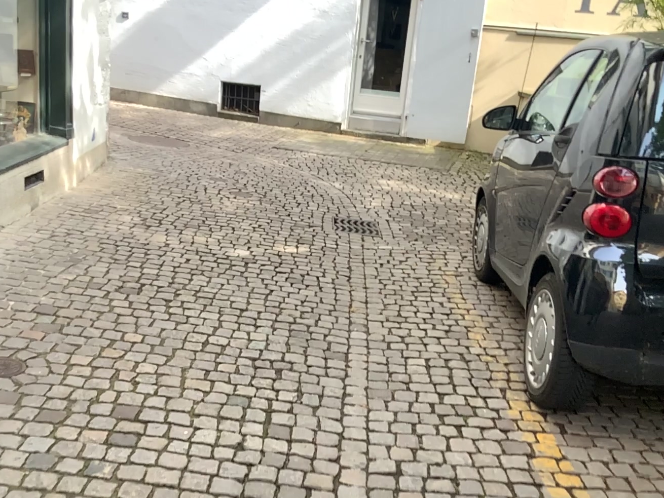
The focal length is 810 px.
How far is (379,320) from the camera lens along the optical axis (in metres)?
4.33

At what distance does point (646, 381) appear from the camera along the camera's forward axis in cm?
302

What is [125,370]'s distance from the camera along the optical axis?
10.8 feet

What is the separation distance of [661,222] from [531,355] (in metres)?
0.80

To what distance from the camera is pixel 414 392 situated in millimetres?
3439

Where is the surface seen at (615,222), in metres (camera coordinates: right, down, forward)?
(1.03, -0.10, 2.98)

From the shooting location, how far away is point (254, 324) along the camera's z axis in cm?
404

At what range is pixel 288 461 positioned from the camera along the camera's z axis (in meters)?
2.76

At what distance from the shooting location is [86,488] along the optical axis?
7.92 ft

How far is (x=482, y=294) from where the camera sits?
193 inches

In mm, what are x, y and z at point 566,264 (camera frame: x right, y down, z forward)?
(917, 60, 3208)

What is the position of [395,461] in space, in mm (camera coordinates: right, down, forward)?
(223, 753, 2843)

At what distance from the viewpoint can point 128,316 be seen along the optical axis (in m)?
3.88

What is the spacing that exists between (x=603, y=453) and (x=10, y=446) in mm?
2106
